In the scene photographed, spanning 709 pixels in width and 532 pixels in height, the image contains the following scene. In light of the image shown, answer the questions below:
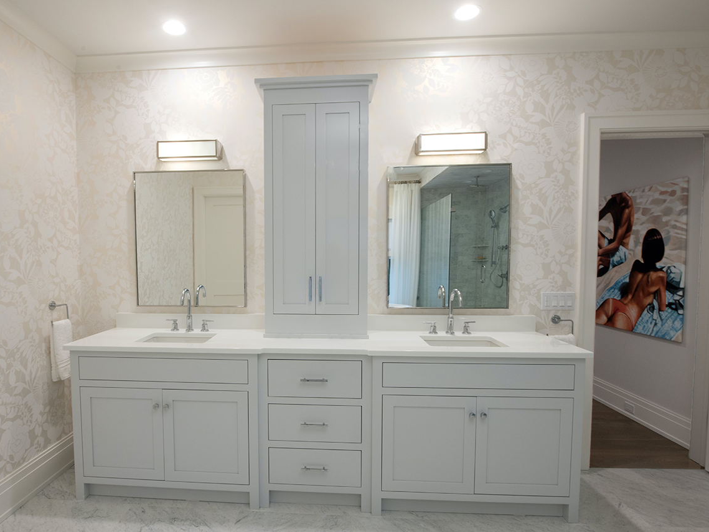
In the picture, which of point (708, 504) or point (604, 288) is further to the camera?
point (604, 288)

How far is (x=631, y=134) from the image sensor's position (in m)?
2.23

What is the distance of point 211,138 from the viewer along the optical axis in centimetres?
239

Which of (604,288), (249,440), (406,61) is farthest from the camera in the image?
(604,288)

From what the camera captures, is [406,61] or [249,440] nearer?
[249,440]

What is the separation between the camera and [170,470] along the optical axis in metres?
1.91

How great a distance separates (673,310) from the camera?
261 centimetres

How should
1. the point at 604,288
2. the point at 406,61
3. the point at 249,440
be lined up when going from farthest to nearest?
1. the point at 604,288
2. the point at 406,61
3. the point at 249,440

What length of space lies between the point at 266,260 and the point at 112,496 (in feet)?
5.14

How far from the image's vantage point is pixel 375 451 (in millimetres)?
1820

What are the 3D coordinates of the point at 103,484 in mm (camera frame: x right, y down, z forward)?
(-1394, 1211, 2001)

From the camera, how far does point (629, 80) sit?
7.17 ft

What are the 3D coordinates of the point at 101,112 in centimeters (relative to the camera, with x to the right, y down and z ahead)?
(-170, -103, 243)

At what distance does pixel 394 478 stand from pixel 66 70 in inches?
126

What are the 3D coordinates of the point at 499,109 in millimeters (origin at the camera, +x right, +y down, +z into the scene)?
(928, -997, 2254)

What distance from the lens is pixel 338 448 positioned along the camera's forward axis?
1.85 m

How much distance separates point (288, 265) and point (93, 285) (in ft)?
4.88

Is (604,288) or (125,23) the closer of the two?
(125,23)

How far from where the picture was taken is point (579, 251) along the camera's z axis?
2.24 m

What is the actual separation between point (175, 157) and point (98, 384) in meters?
1.43

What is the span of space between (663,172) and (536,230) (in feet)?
4.45

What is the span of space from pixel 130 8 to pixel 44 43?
0.69 m

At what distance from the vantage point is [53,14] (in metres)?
2.01
